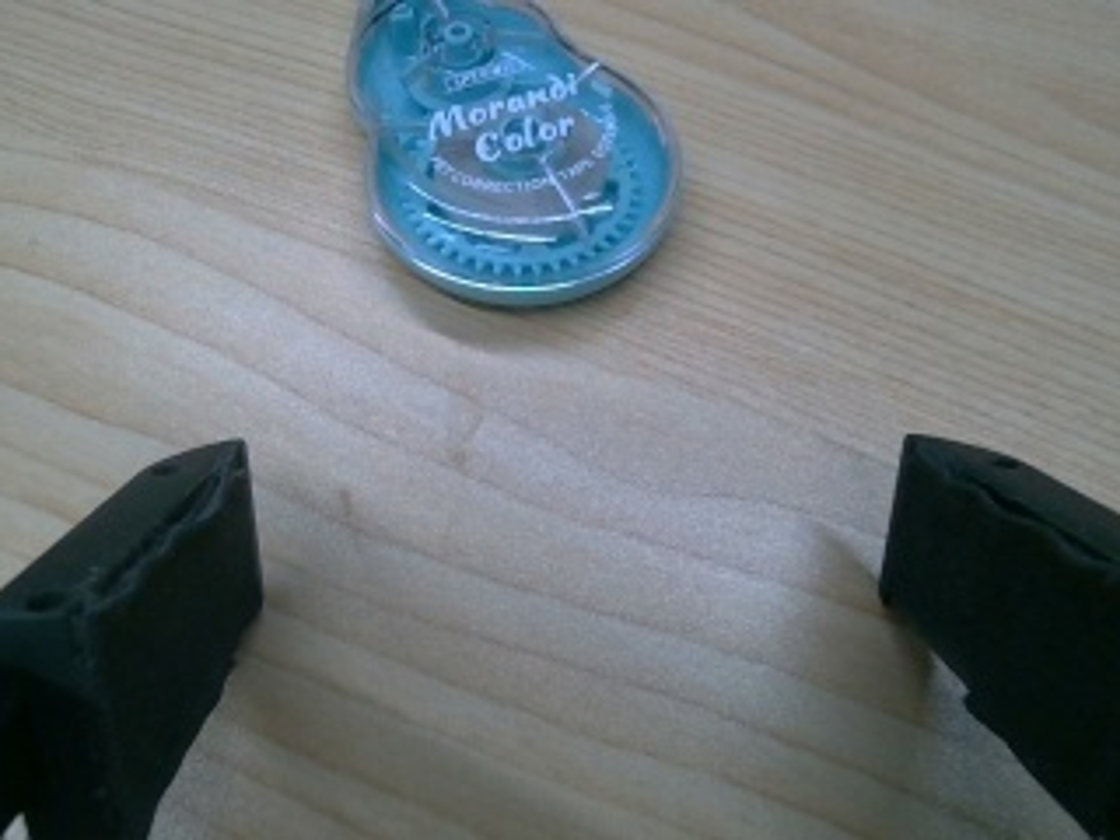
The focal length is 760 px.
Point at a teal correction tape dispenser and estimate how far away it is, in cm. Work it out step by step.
Position in the image: (523, 141)
Edge pixels: (372, 154), (677, 154)
Size in pixels = 677 - 372 = 305 px
Real size ≈ 5.2 cm
Depth = focal length · real size / size in pixels = 760 · 5.2 / 305 = 13.0 cm
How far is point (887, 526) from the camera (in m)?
0.105
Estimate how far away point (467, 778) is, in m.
0.090
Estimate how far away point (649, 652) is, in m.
0.097
